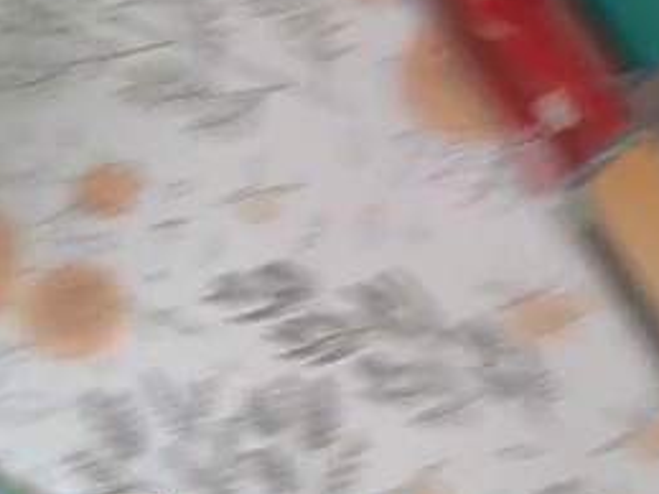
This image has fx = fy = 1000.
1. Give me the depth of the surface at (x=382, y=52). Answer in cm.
30.8 cm
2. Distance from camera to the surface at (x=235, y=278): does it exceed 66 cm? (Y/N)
N
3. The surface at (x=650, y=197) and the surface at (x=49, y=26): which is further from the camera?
the surface at (x=49, y=26)
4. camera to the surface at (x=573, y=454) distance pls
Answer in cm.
28.2 cm
